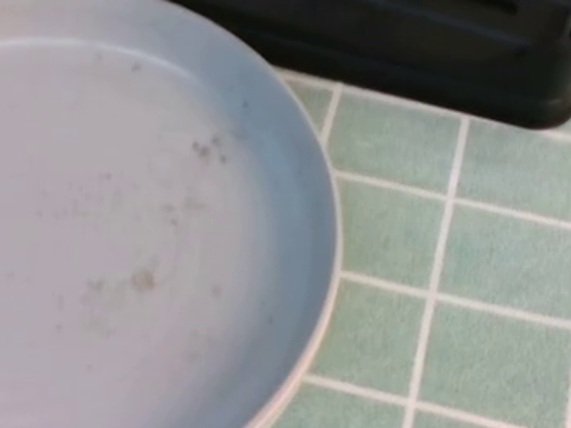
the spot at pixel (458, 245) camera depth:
35.3 centimetres
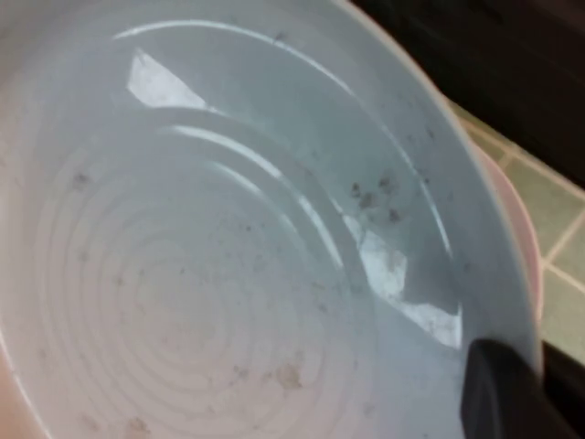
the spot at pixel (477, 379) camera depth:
10.5 centimetres
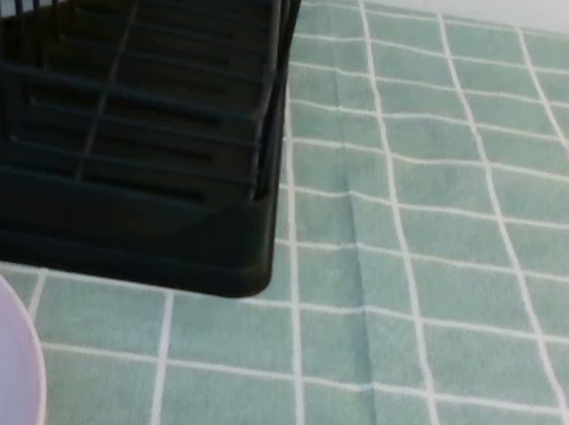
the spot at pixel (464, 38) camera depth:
61.3 centimetres
